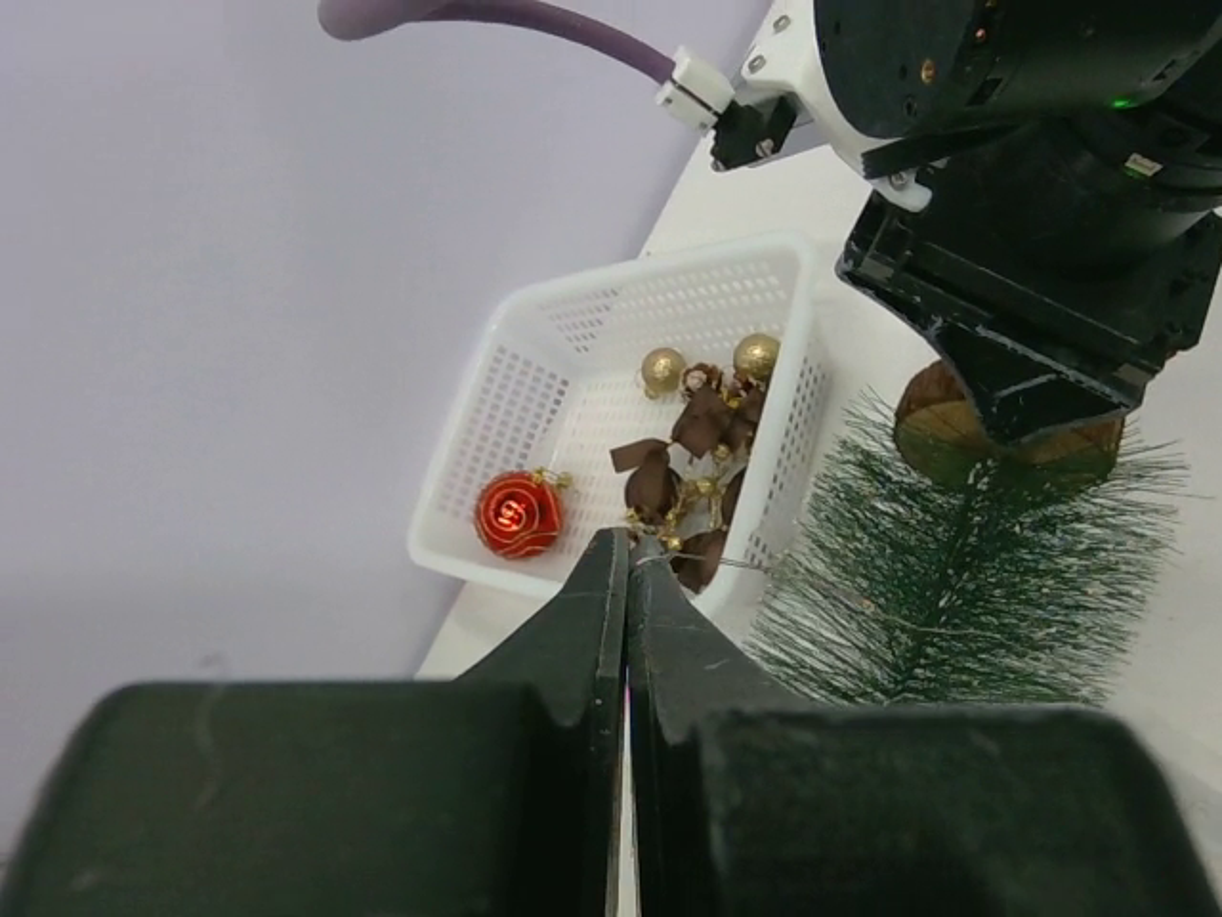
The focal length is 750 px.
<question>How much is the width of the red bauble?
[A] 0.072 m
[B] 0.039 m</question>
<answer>A</answer>
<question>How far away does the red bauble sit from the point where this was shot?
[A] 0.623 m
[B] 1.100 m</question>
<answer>A</answer>
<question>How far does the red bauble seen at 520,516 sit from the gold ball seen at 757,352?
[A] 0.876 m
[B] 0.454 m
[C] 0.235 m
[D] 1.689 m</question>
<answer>C</answer>
